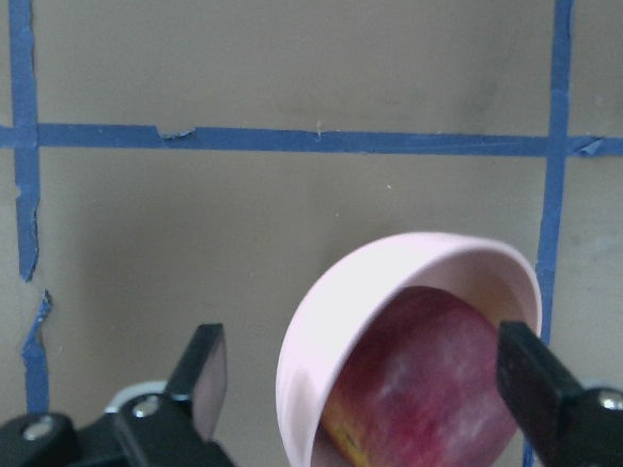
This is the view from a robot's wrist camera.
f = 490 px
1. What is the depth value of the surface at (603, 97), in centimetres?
Its depth is about 24.5cm.
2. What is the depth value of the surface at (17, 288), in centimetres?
Its depth is about 21.7cm.
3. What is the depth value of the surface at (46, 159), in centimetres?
Its depth is about 21.6cm.
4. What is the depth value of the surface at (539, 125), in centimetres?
Its depth is about 24.2cm.
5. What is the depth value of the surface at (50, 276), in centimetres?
Its depth is about 21.8cm.
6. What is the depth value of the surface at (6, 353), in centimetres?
Its depth is about 21.7cm.
